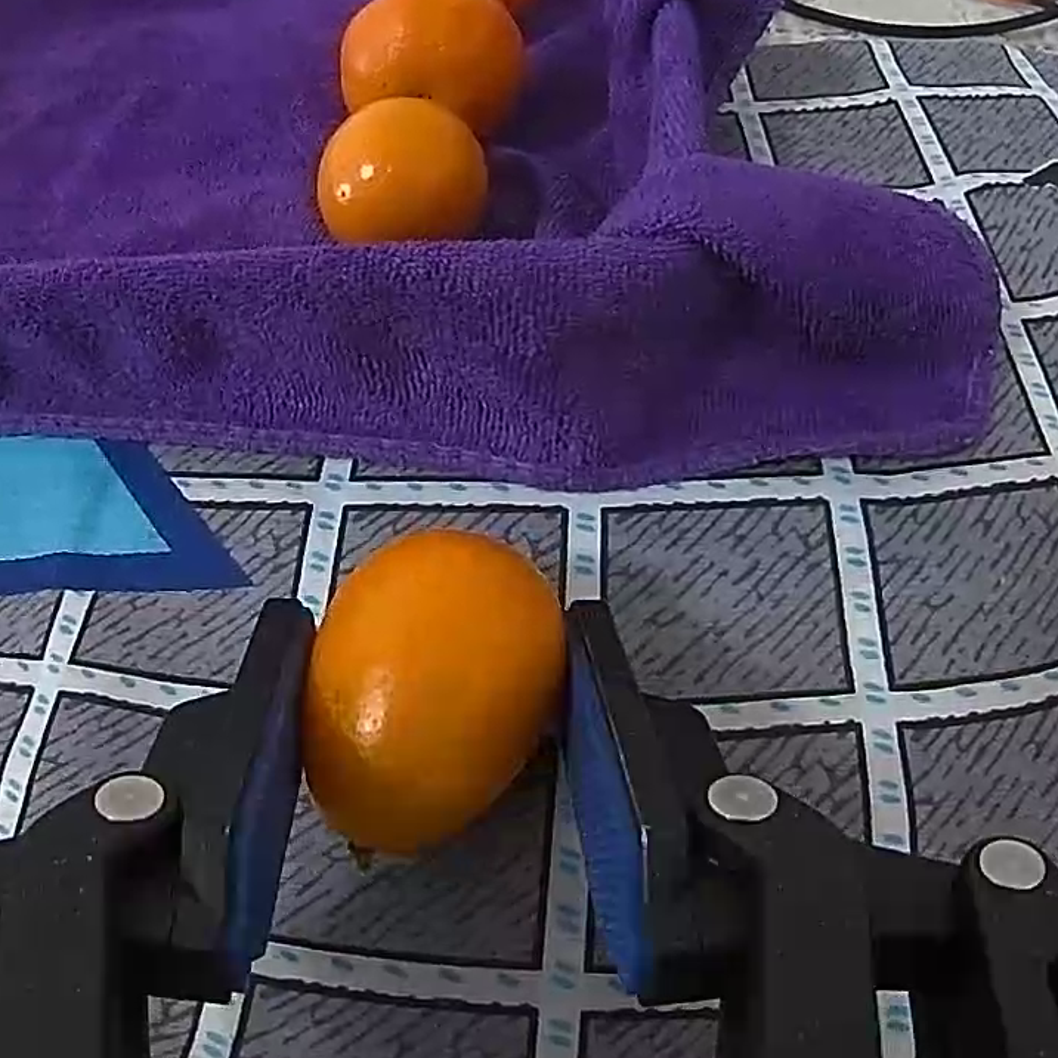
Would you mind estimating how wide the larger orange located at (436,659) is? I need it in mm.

29mm.

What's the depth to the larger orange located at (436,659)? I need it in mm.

98mm.

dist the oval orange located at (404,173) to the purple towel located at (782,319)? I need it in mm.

74mm.

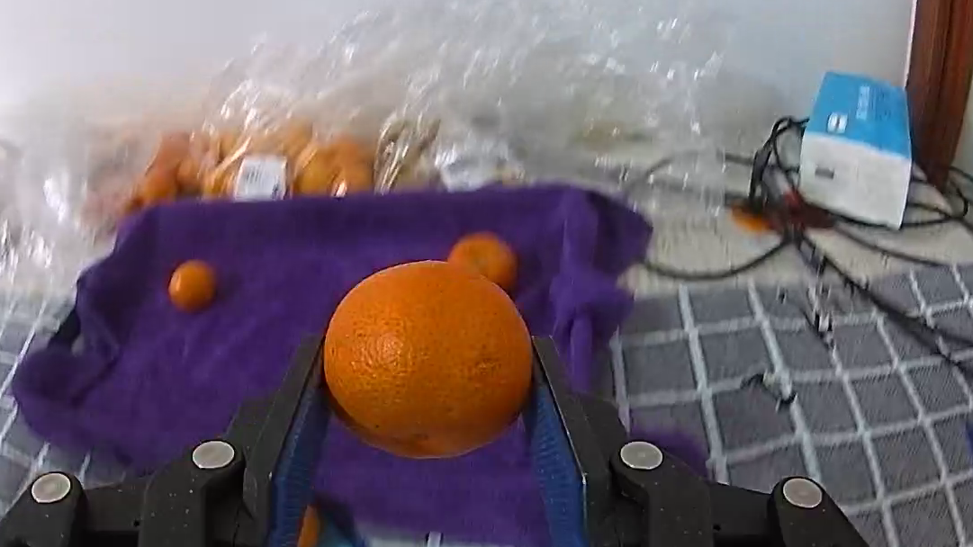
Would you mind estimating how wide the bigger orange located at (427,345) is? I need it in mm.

40mm.

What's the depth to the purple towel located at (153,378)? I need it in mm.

304mm.

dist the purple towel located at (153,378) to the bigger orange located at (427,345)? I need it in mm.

281mm.

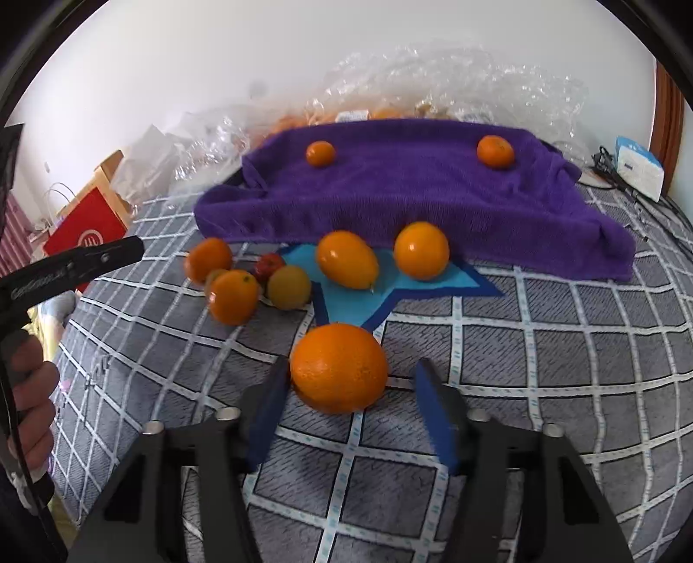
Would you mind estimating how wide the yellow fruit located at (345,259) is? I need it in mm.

40mm.

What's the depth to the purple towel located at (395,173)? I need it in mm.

242mm.

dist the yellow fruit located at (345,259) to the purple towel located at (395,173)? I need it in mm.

143mm.

